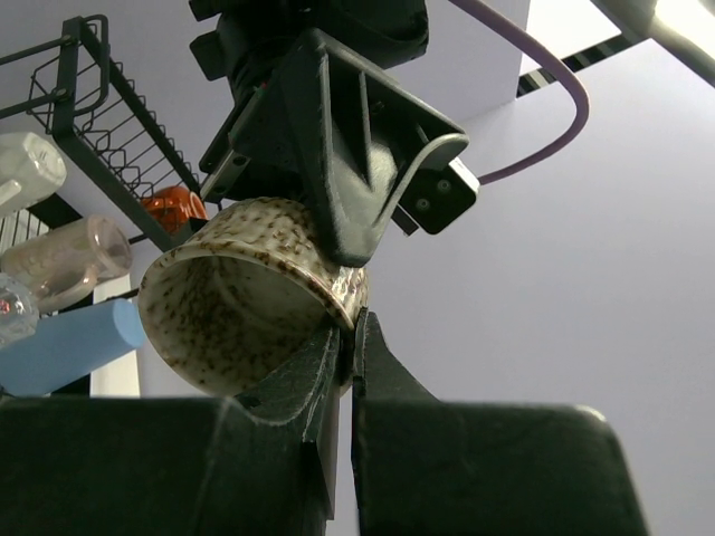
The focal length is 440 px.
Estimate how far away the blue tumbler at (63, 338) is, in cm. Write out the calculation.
Physical size: about 7.2 cm
Edges: (53, 316), (82, 375)
Size in pixels = sqrt((82 - 53)^2 + (375 - 316)^2) = 66 px
Depth = focal length * physical size / size in pixels = 440 * 7.2 / 66 = 48.0 cm
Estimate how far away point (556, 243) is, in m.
0.74
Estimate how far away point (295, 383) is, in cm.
8.6
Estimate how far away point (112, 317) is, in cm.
47.3
